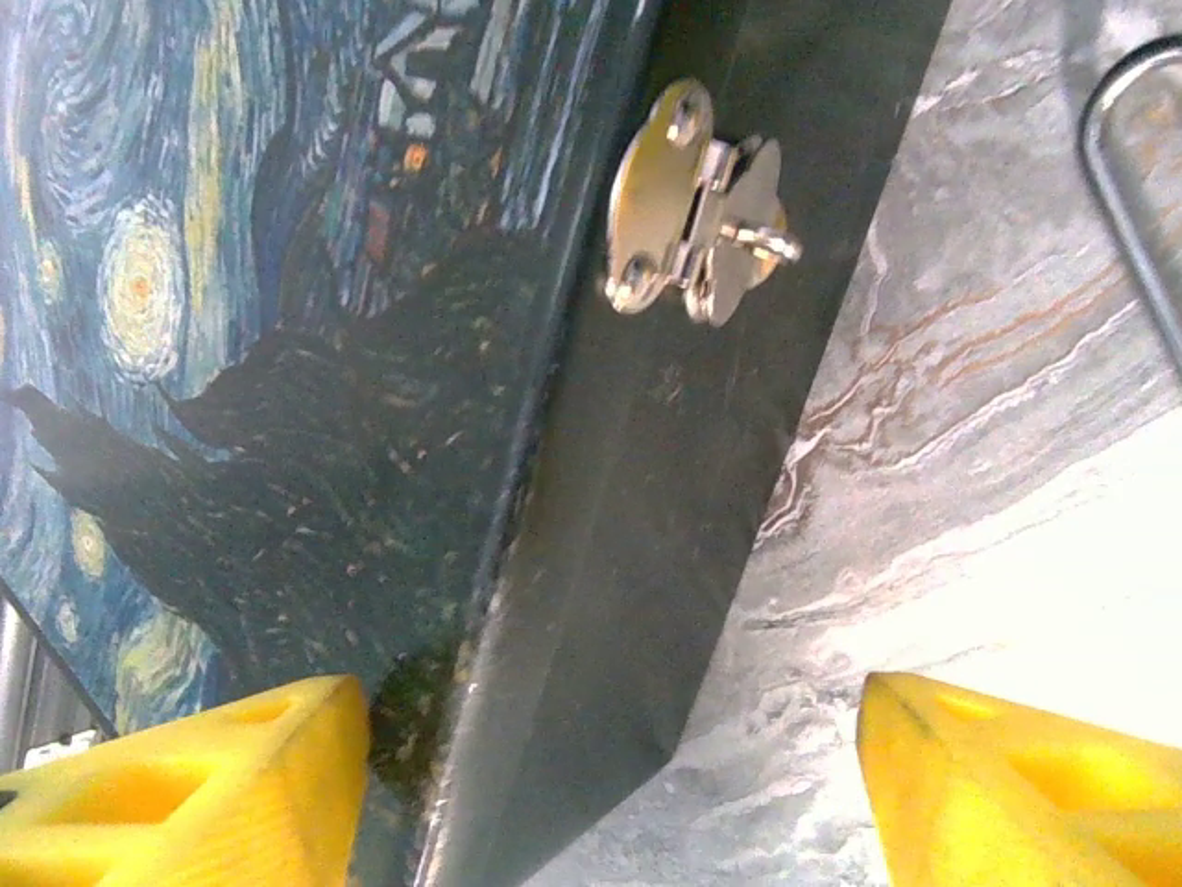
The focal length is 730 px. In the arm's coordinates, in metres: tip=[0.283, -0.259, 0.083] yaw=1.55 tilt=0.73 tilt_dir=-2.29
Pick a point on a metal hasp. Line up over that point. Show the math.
Metal hasp: pixel (695, 217)
Spot straight below the gripper: (796, 614)
Offset right in the image ≈ 0.017 m (measured in the arm's xy plane; from this camera angle, the point appears left of the landing spot)
Offset up in the image ≈ 0.059 m
Image right, in the arm's axes = (cos(yaw), sin(yaw)) = (cos(1.55), sin(1.55)) = (0.021, 1.000)
Image up, in the arm's axes = (-sin(yaw), cos(yaw)) = (-1.000, 0.021)
Move = offset right × image right + offset up × image up = 0.017 × (0.021, 1.000) + 0.059 × (-1.000, 0.021) = (-0.059, 0.018) m
New position = tip + move = (0.283, -0.259) + (-0.059, 0.018) = (0.224, -0.241) m
Distance to move = √((-0.059)² + 0.018²) = 0.062 m
Already lined up (within 0.02 m)? 0.062 ≥ 0.02, so no
